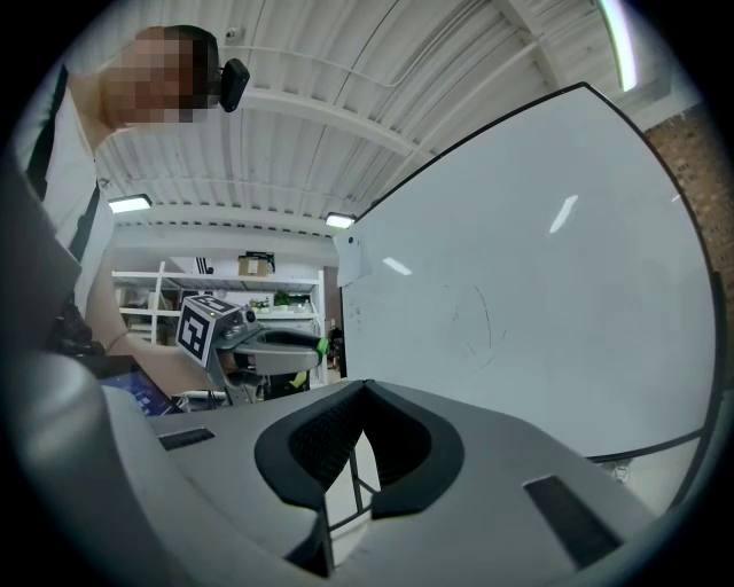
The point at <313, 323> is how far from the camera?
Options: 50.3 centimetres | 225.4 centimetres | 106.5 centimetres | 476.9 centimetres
225.4 centimetres
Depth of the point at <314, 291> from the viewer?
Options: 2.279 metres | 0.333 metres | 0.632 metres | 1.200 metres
2.279 metres
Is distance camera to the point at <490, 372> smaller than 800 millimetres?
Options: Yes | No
Yes
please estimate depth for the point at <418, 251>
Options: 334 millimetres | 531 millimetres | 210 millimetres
531 millimetres
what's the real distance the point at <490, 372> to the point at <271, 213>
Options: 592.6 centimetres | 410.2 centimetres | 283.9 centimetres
283.9 centimetres
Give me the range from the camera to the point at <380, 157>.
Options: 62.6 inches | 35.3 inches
62.6 inches
